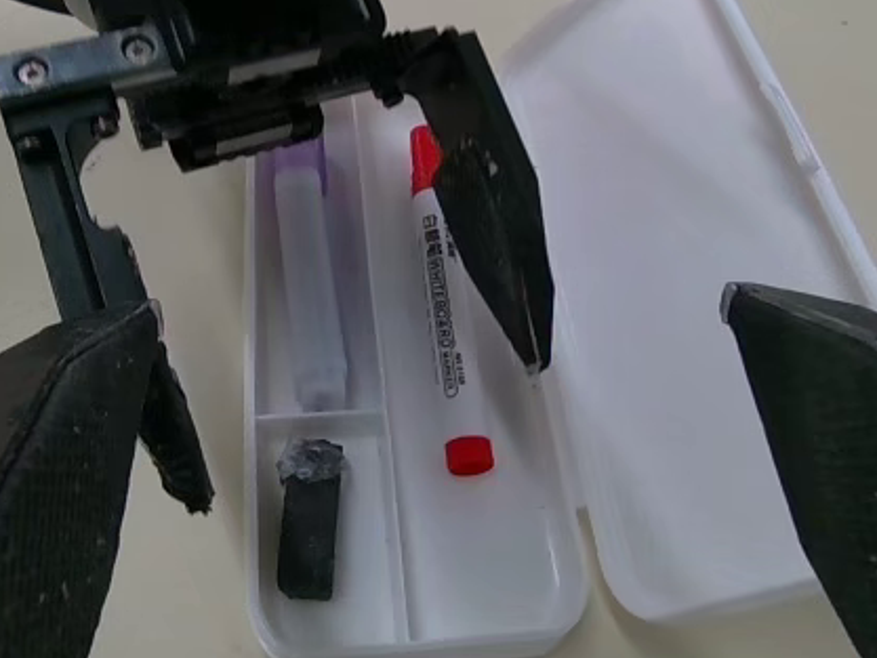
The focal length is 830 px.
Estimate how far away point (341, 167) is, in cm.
29.6
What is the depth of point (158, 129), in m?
0.18
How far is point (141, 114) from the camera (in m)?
0.18
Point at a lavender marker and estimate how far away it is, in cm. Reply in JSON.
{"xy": [308, 280], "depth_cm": 25.5}
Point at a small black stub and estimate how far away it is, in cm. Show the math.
Position in the image: (308, 530)
Endpoints: (311, 440), (311, 600)
Span in pixels = 600 − 440 = 160 px
Actual span ≈ 4.1 cm
Distance from the camera = focal length × actual span / span in pixels = 830 × 4.1 / 160 = 21.3 cm
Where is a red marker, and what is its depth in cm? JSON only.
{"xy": [436, 299], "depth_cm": 26.7}
